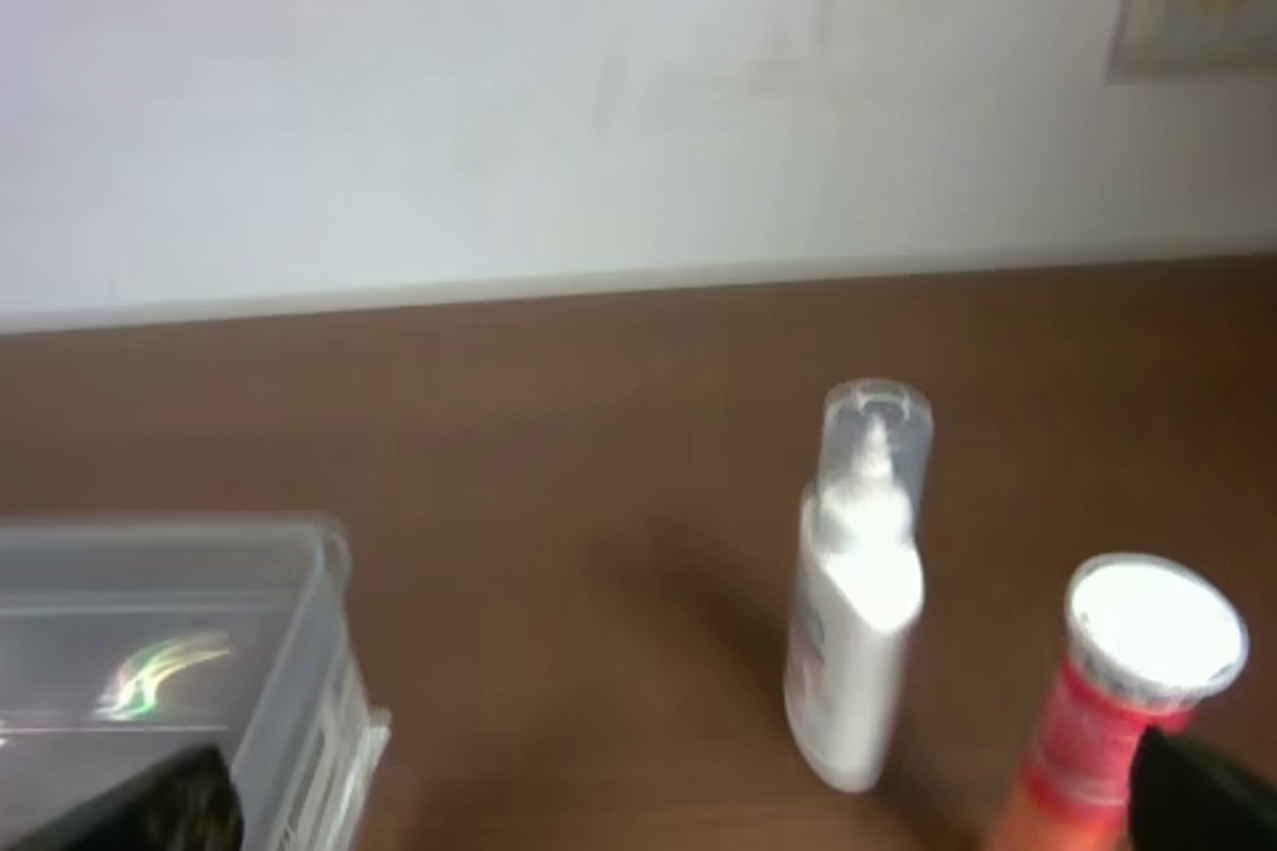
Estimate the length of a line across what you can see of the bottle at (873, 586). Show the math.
Actual span ≈ 3.7 cm
Edge pixels: (797, 579), (922, 591)
Span in pixels = √((922 − 797)² + (591 − 579)²) = 126 px
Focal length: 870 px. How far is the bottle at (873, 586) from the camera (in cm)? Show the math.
Distance = focal length × actual span ÷ span in pixels = 870 × 3.7 ÷ 126 = 25.5 cm
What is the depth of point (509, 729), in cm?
33.1
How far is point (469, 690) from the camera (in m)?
0.35
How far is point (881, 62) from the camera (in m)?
0.55
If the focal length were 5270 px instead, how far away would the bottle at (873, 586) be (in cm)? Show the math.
Distance = focal length × actual span ÷ span in pixels = 5270 × 3.7 ÷ 126 = 154.8 cm
